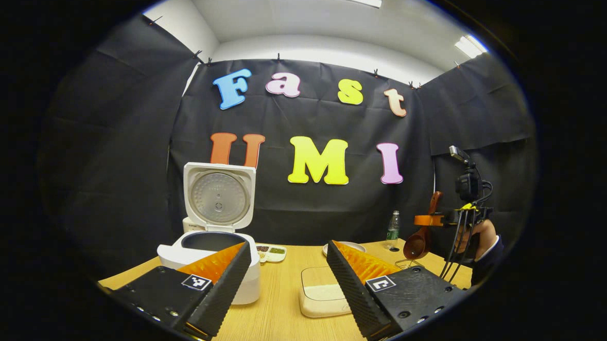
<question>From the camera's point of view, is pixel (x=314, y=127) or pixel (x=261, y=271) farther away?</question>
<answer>pixel (x=314, y=127)</answer>
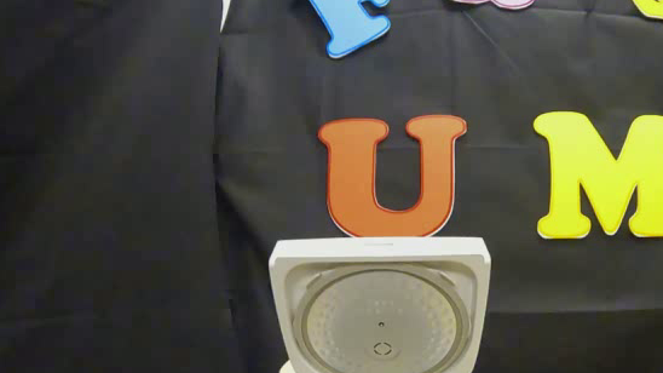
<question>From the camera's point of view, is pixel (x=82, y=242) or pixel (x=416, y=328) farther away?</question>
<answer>pixel (x=82, y=242)</answer>
